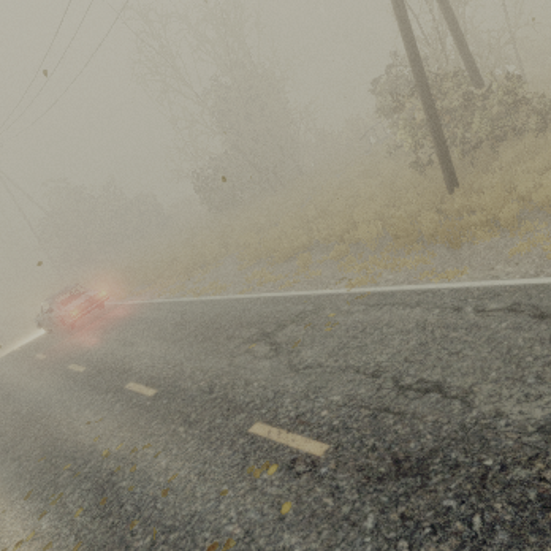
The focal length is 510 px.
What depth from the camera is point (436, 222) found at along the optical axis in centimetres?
1028

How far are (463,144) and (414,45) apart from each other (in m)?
4.24

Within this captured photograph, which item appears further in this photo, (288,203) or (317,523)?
(288,203)

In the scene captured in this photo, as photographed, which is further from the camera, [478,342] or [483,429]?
[478,342]

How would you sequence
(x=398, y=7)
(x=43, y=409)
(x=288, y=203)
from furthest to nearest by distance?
(x=288, y=203)
(x=43, y=409)
(x=398, y=7)

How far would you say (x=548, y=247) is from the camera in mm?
7548

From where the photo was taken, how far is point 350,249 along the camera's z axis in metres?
12.6

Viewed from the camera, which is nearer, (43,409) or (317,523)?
(317,523)

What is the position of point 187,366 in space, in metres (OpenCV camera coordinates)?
(-1.71, 1.81, 10.02)

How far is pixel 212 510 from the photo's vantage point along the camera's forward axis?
554cm

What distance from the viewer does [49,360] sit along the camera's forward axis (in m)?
17.0

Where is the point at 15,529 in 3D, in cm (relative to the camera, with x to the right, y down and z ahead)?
(-390, 384, 765)

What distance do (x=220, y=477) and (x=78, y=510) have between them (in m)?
2.50

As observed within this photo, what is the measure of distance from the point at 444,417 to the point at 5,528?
699 centimetres

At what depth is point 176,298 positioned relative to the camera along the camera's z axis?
16.6 m

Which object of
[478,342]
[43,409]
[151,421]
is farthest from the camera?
[43,409]

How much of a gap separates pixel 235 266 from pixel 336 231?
16.3ft

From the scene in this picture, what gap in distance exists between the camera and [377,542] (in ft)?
13.3

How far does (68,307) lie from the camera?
19379 millimetres

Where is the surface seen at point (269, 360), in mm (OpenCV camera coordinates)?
(-74, 1417, 8369)

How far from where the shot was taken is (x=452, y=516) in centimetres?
390

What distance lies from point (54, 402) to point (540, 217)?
37.3 feet
